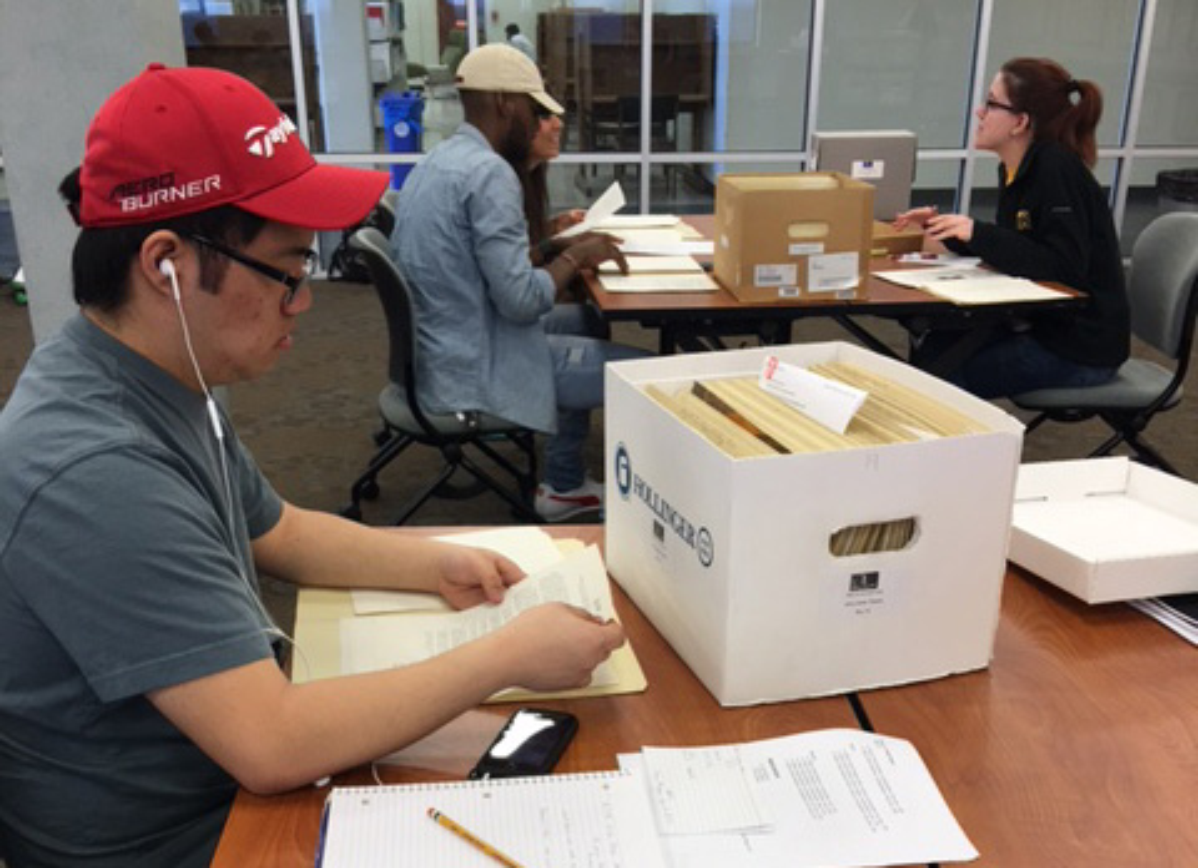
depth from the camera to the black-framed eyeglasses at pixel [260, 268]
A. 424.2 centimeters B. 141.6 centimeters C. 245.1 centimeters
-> B.
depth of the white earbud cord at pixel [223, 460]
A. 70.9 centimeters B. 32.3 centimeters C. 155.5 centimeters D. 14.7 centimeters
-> C.
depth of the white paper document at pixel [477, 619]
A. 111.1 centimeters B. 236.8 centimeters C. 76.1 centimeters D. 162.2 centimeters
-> D.
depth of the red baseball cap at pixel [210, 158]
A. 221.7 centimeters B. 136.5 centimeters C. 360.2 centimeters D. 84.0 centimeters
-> B.
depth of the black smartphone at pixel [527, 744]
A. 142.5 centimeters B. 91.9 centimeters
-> A.
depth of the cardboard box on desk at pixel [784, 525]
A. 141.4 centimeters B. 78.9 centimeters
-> A.
